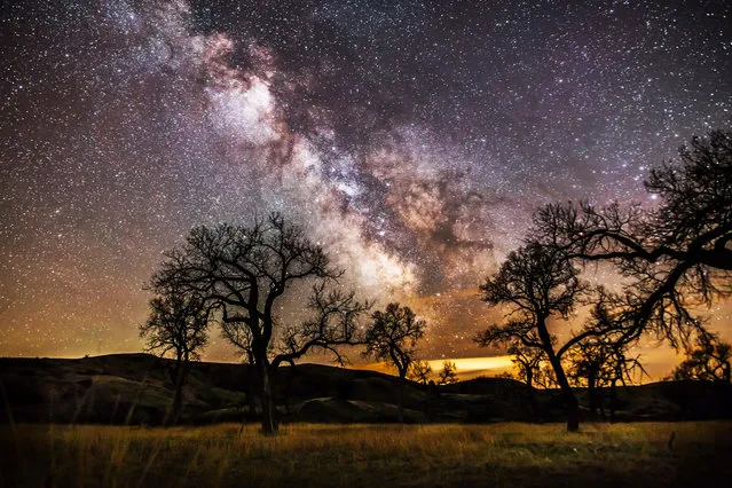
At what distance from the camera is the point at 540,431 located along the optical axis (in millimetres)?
21922

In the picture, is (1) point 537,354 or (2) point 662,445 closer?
(2) point 662,445

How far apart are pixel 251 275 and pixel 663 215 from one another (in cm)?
1737

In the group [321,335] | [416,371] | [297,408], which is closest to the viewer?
[321,335]

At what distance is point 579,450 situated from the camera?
12.1m

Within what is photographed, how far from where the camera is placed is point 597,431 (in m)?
20.4

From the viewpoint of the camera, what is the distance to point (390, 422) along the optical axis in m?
41.3

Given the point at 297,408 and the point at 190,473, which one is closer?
the point at 190,473

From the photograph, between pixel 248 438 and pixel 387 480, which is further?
pixel 248 438

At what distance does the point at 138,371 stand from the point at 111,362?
3.91 m

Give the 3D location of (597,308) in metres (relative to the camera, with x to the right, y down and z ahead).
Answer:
(6.60, 1.84, 11.96)

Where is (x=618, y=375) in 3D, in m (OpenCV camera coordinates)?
(6.69, 3.48, 11.14)

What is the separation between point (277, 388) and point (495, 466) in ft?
240

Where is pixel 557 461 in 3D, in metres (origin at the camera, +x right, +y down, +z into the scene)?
(4.64, 5.27, 10.19)

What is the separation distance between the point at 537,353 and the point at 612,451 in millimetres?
10513

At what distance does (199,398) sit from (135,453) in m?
48.7

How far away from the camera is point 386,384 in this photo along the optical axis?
2889 inches

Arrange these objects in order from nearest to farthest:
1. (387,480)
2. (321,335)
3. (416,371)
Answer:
(387,480), (321,335), (416,371)

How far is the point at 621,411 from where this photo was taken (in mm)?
62625

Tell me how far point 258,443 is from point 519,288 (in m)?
14.9

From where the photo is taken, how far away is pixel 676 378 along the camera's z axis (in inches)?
2309

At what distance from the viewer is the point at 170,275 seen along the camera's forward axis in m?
19.8

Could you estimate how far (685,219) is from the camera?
10516 mm
